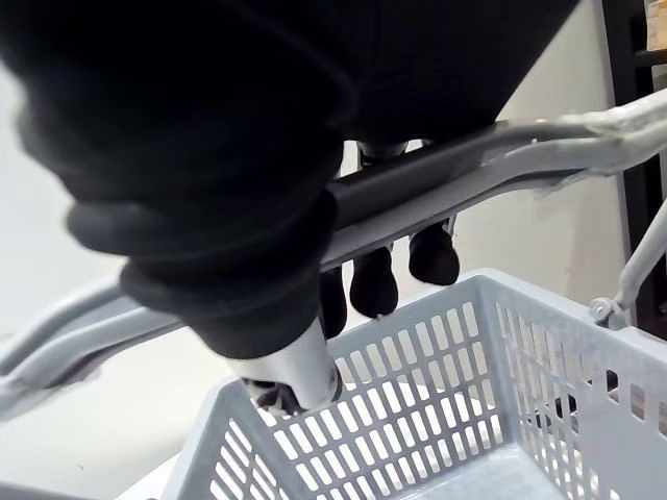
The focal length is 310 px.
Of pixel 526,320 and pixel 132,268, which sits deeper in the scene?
pixel 526,320
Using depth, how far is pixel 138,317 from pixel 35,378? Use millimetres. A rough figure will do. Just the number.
30
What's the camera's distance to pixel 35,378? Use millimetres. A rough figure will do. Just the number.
76
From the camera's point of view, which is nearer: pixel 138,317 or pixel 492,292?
pixel 138,317
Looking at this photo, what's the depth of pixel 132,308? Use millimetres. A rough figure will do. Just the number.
74
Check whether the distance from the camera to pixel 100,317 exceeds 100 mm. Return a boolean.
False
